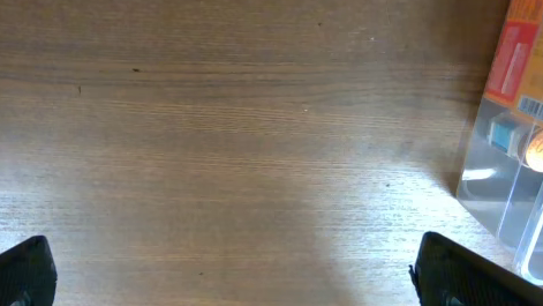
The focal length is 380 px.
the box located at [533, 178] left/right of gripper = Right
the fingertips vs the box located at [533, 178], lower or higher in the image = Lower
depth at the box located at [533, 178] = 284 mm
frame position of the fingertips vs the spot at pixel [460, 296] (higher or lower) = Higher
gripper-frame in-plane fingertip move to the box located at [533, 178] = Right 226 mm; down 92 mm
